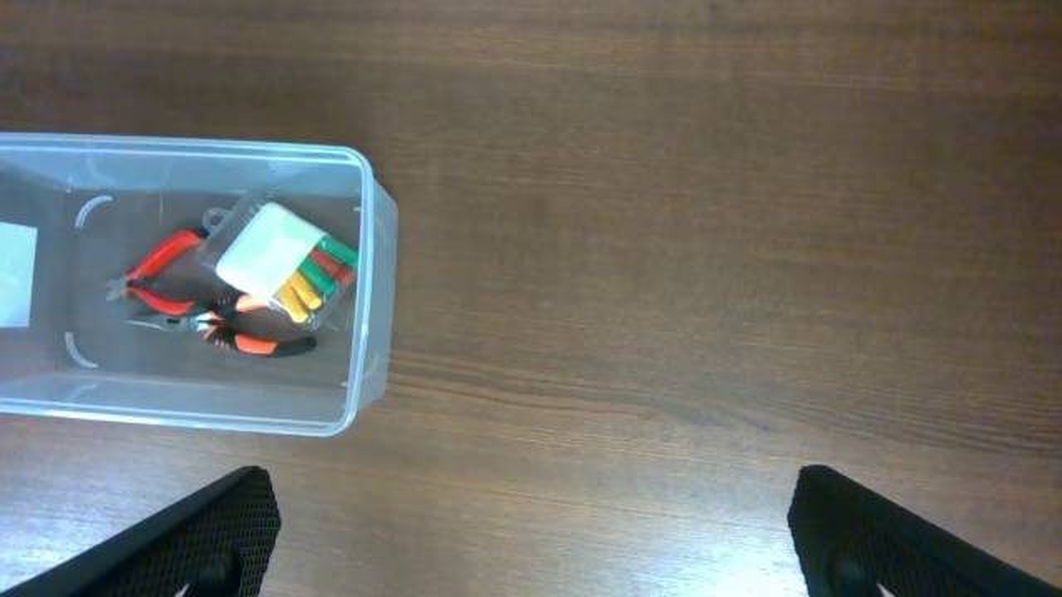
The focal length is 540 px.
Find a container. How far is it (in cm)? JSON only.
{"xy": [102, 193], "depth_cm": 46.0}
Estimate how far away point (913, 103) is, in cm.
42.1
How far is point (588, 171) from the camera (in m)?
0.436
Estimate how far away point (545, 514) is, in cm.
42.4
